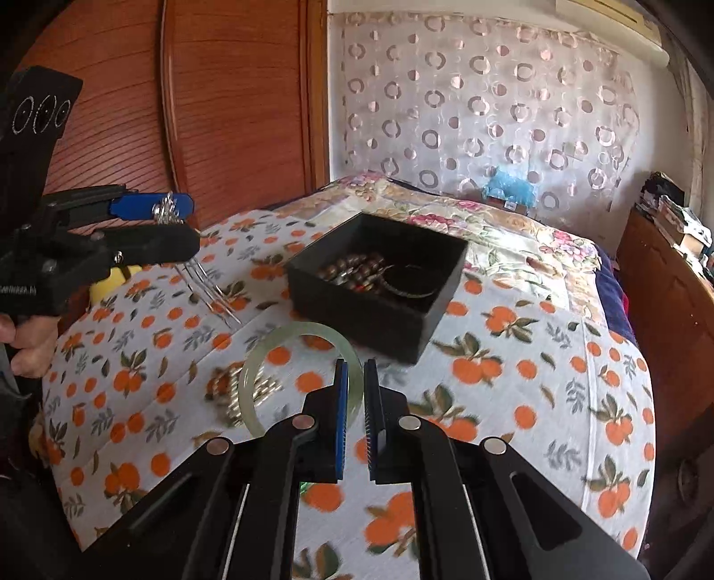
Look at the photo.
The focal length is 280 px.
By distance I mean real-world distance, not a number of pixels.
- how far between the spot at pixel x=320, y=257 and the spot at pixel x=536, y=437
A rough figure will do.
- 10 in.
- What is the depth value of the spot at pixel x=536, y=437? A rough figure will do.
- 6 in.
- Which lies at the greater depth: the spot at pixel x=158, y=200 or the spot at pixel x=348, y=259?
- The spot at pixel x=348, y=259.
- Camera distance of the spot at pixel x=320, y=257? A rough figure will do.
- 10 in.
